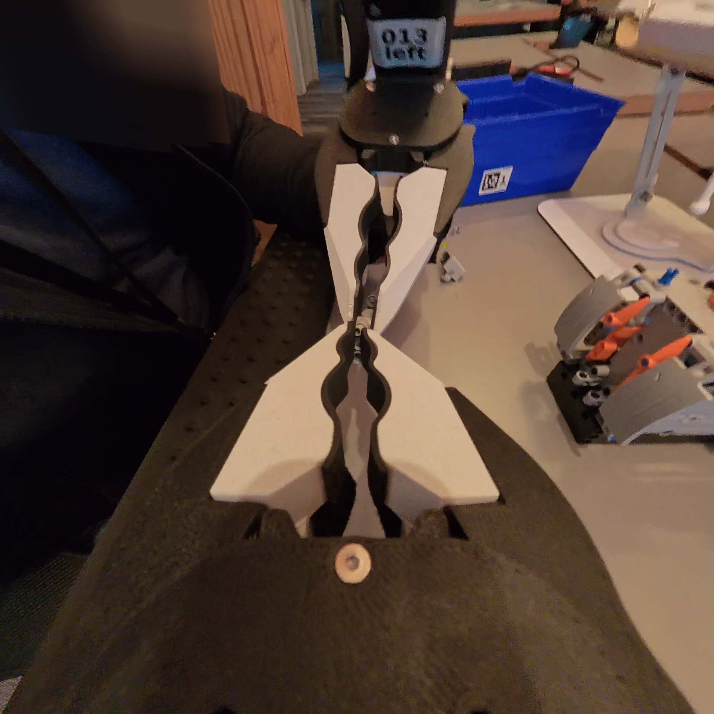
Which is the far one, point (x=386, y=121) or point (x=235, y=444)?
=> point (x=386, y=121)
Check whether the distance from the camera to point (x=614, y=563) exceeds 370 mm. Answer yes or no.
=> no
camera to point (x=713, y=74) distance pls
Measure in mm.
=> 237
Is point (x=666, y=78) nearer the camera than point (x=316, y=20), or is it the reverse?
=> point (x=666, y=78)
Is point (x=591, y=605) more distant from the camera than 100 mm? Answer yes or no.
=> no
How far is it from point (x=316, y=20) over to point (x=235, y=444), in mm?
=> 6943
